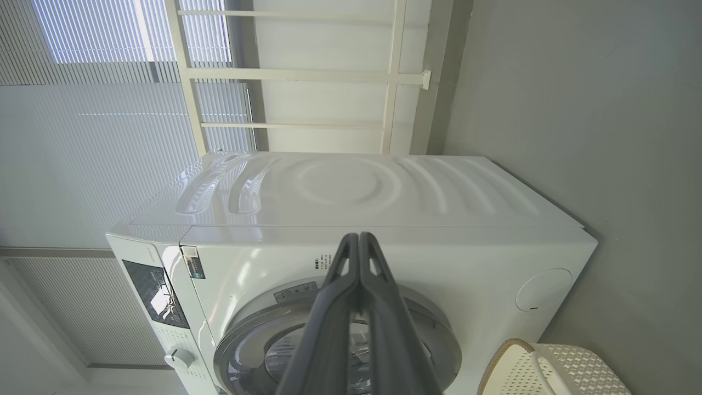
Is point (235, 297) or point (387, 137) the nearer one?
point (235, 297)

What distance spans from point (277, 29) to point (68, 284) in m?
1.73

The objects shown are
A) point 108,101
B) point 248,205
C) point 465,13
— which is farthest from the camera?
point 108,101

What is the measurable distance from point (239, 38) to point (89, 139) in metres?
0.77

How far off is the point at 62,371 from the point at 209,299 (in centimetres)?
213.5

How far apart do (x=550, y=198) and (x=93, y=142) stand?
158.6 cm

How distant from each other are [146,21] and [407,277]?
1206mm

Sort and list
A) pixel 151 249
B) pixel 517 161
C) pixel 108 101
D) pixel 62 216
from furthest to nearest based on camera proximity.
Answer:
pixel 62 216
pixel 108 101
pixel 517 161
pixel 151 249

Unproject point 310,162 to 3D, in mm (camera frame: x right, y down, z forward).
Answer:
(-98, -83, 649)

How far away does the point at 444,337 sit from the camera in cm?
41.3

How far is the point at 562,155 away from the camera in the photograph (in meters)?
0.49

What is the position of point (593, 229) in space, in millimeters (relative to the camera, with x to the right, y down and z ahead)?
(399, 54, 431)

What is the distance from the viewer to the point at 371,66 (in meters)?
1.00

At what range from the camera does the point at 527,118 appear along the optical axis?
0.58 metres

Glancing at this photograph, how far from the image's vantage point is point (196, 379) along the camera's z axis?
55.4 centimetres

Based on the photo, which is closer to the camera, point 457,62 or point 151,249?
point 151,249

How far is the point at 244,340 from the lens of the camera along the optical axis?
418 millimetres

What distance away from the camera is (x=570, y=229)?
0.43m

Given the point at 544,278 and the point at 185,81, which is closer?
the point at 544,278

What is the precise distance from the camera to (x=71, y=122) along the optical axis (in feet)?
3.39

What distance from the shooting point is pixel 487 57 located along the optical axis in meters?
0.73

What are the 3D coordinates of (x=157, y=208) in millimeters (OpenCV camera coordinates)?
(-336, 20, 455)

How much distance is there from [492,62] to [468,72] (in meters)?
0.12
